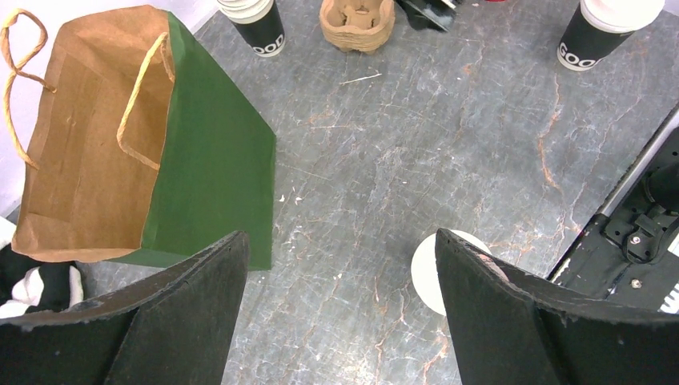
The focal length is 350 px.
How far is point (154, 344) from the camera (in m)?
0.074
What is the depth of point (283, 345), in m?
0.469
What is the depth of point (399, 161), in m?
0.517
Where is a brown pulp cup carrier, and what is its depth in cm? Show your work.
Pixel: (357, 20)
Endpoints: (321, 26), (392, 26)
Apparent size = 392 - 321 = 71 px
True size ≈ 10.6 cm
Distance = focal length · true size / apparent size = 350 · 10.6 / 71 = 52.3 cm
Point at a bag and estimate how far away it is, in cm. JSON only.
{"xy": [191, 178], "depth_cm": 30.3}
